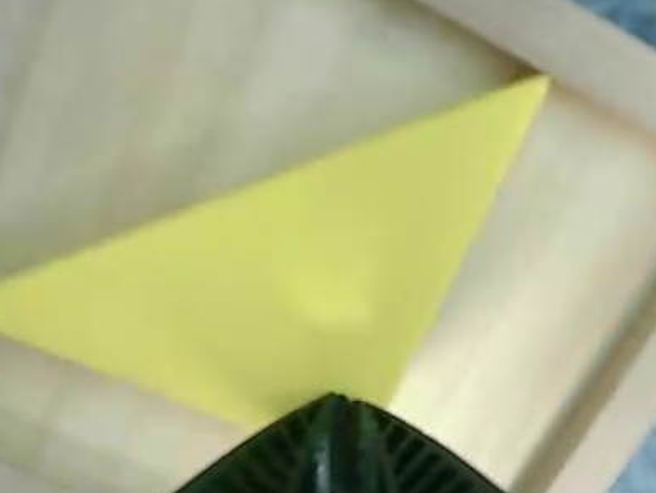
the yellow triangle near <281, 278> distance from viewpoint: 11.7 centimeters.
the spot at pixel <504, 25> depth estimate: 10.6 centimeters.
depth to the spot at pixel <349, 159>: 11.2 centimeters.
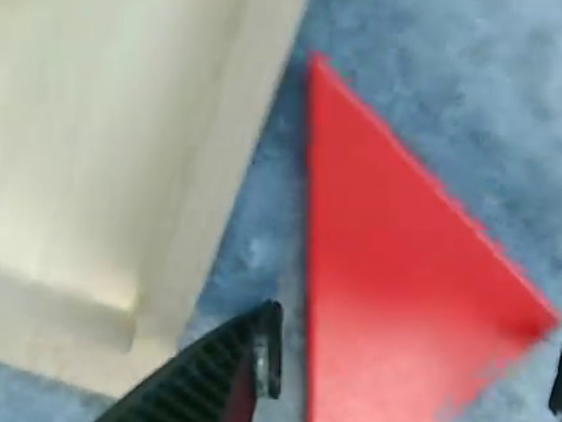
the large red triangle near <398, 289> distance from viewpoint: 11.1 centimeters.
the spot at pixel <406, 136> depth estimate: 11.4 centimeters.
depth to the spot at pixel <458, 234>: 10.9 centimeters.
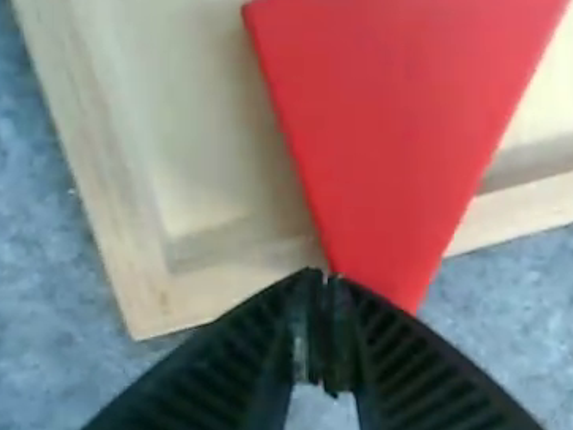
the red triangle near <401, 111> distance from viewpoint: 12.1 centimeters.
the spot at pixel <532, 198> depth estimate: 12.8 centimeters.
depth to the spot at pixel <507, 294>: 14.0 centimeters.
